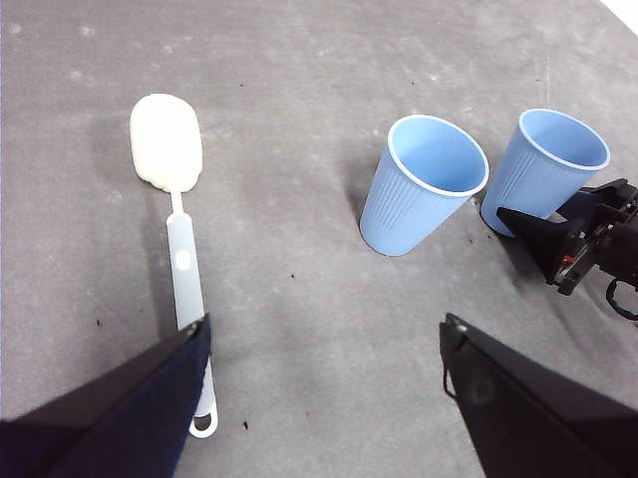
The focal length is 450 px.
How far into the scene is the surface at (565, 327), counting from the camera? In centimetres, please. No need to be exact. 43 centimetres
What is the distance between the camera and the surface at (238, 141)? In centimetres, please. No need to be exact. 45 centimetres
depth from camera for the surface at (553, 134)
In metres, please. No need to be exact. 0.43 metres
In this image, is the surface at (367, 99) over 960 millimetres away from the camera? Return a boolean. false
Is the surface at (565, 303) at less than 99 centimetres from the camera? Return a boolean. true
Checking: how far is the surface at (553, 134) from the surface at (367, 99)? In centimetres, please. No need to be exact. 21 centimetres
